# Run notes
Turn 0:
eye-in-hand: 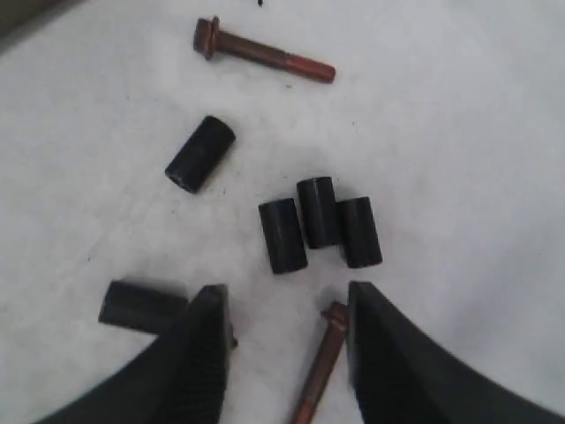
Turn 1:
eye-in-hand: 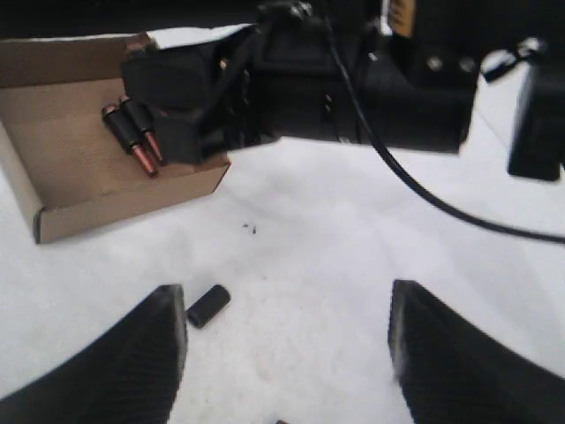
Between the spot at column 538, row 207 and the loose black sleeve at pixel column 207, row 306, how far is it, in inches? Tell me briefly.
Roughly 20.6 in.
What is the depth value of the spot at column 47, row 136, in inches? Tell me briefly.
About 14.0 in.
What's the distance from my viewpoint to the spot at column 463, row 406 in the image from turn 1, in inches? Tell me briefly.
About 3.0 in.
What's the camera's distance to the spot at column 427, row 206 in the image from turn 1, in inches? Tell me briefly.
Approximately 20.6 in.
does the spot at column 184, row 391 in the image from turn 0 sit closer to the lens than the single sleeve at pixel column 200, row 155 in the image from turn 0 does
Yes
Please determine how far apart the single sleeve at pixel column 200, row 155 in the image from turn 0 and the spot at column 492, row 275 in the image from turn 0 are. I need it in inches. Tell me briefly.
My estimate is 7.0 in.
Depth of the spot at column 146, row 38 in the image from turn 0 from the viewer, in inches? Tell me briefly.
8.3 in, roughly.
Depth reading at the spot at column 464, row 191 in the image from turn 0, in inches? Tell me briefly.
Depth: 10.0 in.
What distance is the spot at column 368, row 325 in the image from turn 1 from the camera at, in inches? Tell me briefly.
About 15.6 in from the camera.
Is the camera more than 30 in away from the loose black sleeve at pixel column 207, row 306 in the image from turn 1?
No
